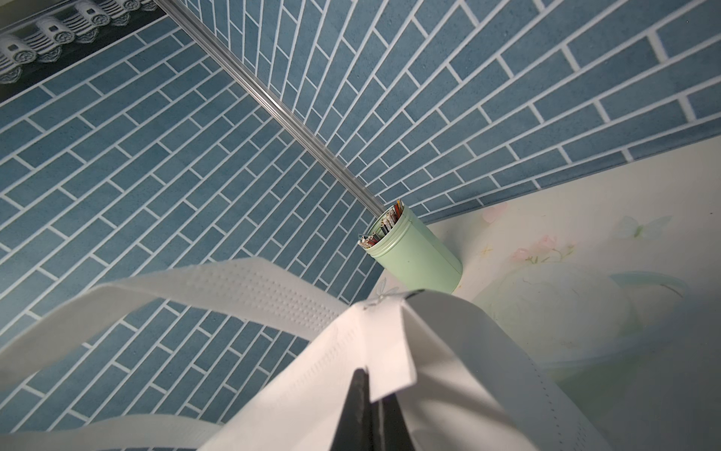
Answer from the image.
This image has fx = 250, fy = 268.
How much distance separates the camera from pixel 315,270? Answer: 73.1 centimeters
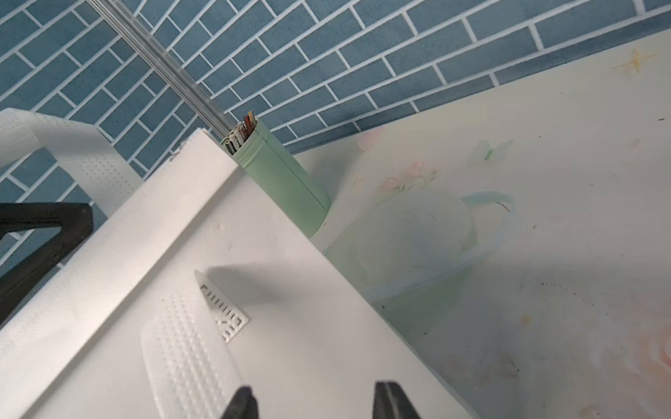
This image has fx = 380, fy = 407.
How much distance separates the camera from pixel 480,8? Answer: 45.9 centimeters
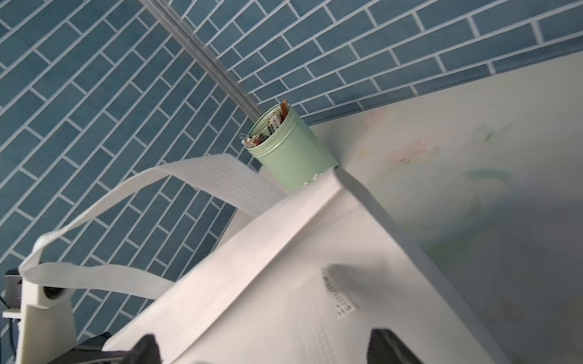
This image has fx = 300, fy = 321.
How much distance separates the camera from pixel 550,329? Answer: 28.4 centimeters
